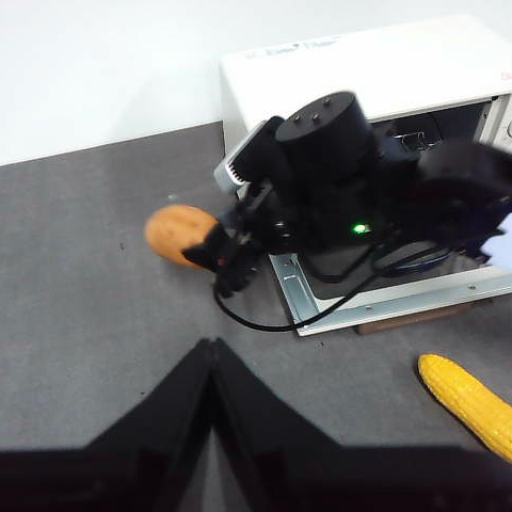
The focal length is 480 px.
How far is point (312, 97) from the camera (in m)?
0.556
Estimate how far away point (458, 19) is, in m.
0.648
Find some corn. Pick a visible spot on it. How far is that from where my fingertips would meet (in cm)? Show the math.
Where the fingertips would meet: pixel (214, 373), depth ≈ 12.3 cm
Corn: pixel (509, 432), depth ≈ 44.4 cm
Forward = object depth - fingertip depth = 44.4 - 12.3 = 32.1 cm
Right of the fingertips ≈ 27.2 cm
Down from the fingertips ≈ 13.1 cm
Straight-line distance = √(forward² + right² + down²) = √(32.1² + 27.2² + 13.1²) = 44.1 cm
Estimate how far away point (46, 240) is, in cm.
73.9
